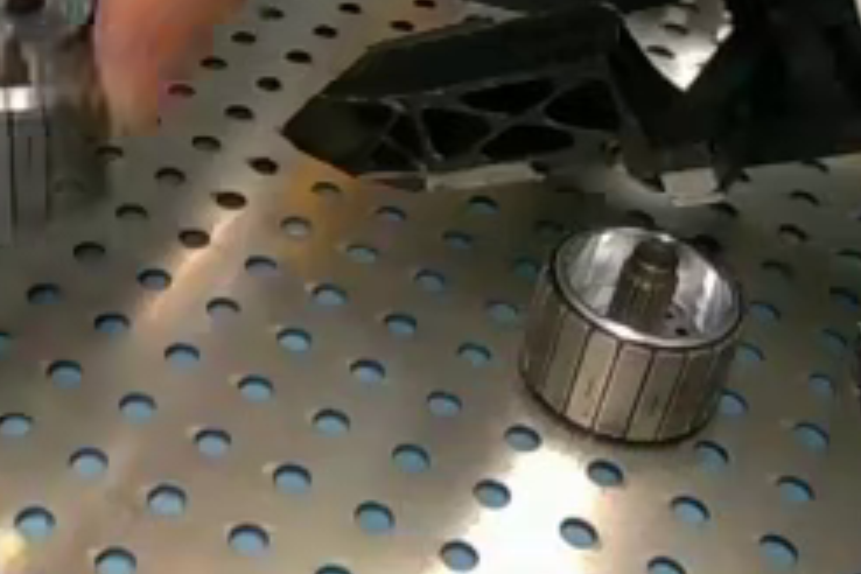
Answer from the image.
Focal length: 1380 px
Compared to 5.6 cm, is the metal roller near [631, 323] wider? no
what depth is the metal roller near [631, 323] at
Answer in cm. 22.6 cm from the camera.
